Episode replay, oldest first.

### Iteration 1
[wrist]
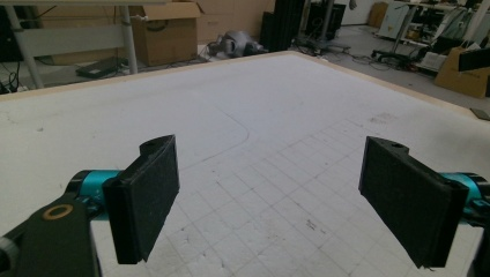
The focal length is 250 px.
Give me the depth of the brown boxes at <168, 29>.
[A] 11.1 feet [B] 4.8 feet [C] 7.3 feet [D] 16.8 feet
[C]
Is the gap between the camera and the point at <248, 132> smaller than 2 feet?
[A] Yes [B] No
[A]
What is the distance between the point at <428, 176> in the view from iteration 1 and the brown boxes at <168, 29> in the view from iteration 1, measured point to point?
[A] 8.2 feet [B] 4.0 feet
[A]

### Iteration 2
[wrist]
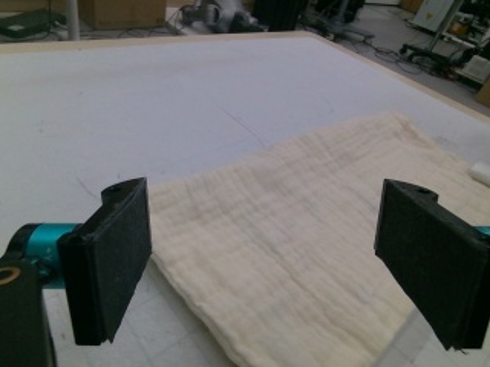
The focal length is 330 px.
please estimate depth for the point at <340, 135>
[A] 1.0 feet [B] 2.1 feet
[A]
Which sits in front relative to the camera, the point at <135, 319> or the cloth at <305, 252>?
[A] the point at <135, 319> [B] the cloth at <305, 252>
[A]
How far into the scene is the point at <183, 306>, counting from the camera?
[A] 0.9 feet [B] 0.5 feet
[B]

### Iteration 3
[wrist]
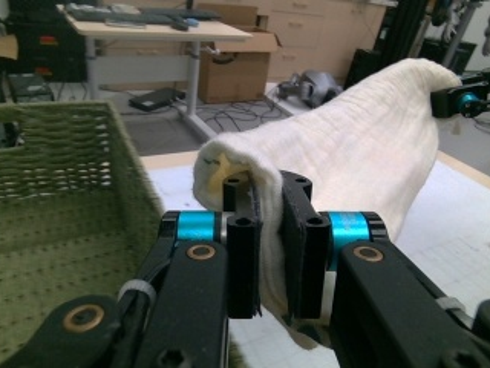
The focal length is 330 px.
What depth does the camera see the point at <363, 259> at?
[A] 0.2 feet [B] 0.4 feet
[A]
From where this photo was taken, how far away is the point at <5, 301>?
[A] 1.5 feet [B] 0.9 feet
[B]
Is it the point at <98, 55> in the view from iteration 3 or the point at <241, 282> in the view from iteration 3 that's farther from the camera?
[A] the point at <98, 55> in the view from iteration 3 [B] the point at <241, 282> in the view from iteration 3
[A]
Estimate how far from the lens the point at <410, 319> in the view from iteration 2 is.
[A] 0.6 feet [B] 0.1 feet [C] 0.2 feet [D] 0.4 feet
[A]
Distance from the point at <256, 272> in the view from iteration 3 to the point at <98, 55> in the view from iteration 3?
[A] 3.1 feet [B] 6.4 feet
[B]
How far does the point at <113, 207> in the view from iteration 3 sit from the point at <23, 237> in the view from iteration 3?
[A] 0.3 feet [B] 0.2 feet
[A]
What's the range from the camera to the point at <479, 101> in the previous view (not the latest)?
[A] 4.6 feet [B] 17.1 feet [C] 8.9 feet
[C]
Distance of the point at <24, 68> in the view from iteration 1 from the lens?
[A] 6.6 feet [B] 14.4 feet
[A]
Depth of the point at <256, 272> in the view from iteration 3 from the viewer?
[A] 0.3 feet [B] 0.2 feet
[A]
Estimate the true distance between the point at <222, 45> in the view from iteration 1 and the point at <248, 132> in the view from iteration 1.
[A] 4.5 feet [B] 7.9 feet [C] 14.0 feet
[B]
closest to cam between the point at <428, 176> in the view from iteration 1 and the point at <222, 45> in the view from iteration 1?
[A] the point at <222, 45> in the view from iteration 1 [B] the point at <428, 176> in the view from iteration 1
[B]
